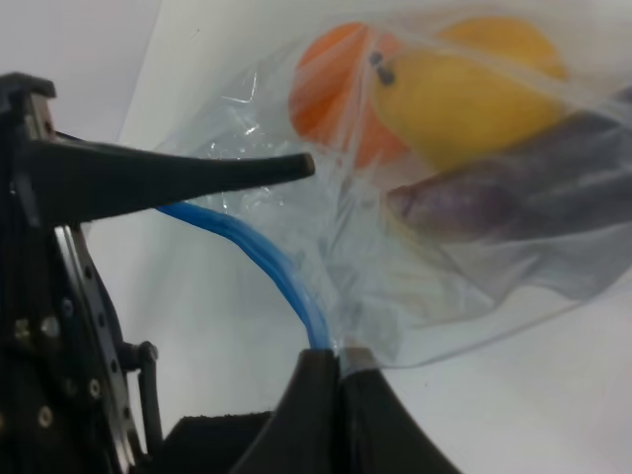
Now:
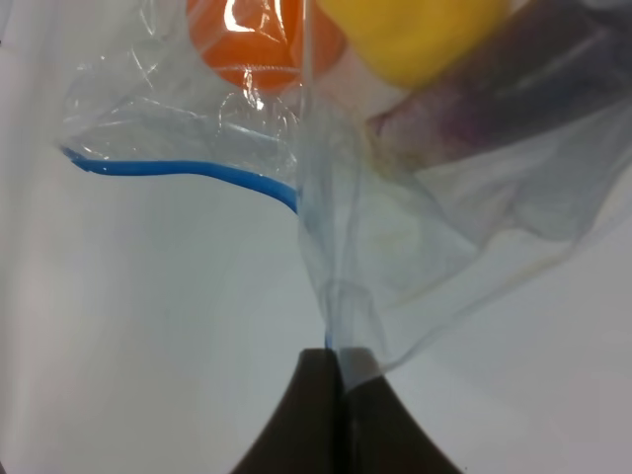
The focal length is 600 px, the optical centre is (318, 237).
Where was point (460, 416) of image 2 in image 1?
out of view
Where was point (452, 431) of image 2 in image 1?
out of view
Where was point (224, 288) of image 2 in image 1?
hidden
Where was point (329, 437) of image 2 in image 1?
on the gripper
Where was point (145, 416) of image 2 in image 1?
out of view
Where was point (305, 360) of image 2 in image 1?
on the gripper
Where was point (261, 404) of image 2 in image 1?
out of view
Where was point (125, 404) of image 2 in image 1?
out of view
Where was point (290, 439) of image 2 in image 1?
on the gripper
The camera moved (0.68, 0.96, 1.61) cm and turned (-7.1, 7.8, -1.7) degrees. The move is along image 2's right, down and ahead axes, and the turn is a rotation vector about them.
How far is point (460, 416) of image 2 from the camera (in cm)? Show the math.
In image 1: out of view, so can't triangulate
Depth ~ 19.6 cm
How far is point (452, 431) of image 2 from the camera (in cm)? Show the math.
In image 1: out of view, so can't triangulate
Depth ~ 19.7 cm
